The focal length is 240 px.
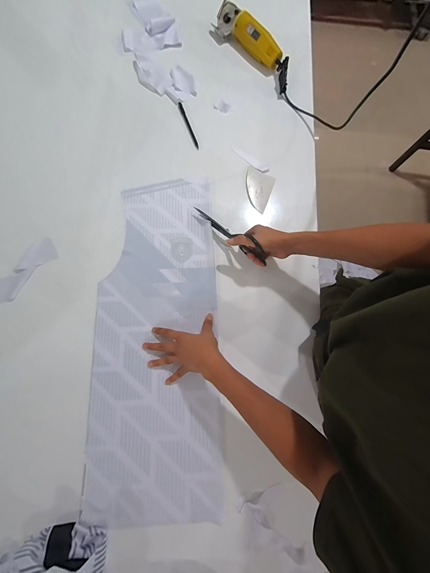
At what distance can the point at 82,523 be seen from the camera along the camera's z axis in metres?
0.46

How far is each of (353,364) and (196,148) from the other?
646 mm

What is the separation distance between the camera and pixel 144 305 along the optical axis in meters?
0.57

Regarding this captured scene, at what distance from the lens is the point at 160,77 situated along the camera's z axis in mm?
725

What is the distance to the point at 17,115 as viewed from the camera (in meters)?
1.33

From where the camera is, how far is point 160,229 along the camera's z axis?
617 mm

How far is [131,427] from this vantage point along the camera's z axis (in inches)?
19.79

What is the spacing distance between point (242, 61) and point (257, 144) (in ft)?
1.04

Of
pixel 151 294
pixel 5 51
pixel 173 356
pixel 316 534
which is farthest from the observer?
pixel 5 51

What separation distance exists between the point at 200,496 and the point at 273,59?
1134mm

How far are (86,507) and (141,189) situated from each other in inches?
27.57

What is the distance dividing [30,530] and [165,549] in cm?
25.9

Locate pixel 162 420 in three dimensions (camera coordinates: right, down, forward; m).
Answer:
(-0.111, 0.281, 0.513)

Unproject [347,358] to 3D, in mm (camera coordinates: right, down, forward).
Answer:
(178, 97, 329)

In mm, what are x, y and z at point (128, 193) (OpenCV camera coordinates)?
(-226, -242, 637)

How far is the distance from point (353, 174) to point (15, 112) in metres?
2.12

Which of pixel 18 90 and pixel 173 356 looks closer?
pixel 173 356

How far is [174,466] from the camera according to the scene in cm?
49.5

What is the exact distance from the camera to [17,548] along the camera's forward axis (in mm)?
445

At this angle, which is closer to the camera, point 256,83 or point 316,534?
point 316,534

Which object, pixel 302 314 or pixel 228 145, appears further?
pixel 228 145

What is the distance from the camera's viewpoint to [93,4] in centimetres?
108.8

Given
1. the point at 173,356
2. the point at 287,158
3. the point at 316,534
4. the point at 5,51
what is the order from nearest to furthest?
the point at 316,534, the point at 173,356, the point at 287,158, the point at 5,51
